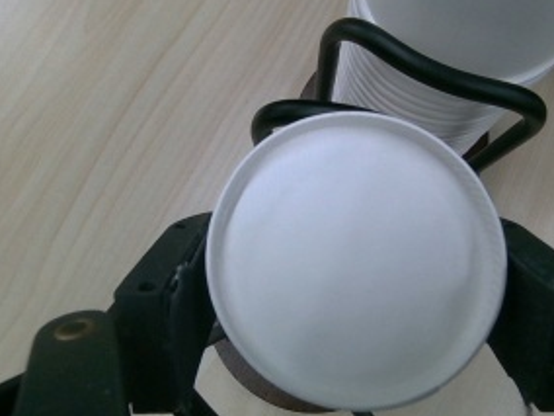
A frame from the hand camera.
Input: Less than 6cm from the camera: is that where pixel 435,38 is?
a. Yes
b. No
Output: b
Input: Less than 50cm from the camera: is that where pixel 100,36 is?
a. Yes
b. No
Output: a
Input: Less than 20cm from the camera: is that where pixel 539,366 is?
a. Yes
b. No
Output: a
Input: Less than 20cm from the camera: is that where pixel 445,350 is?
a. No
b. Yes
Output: b
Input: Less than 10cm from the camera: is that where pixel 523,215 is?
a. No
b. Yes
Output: a
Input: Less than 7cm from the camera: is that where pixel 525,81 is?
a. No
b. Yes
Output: a
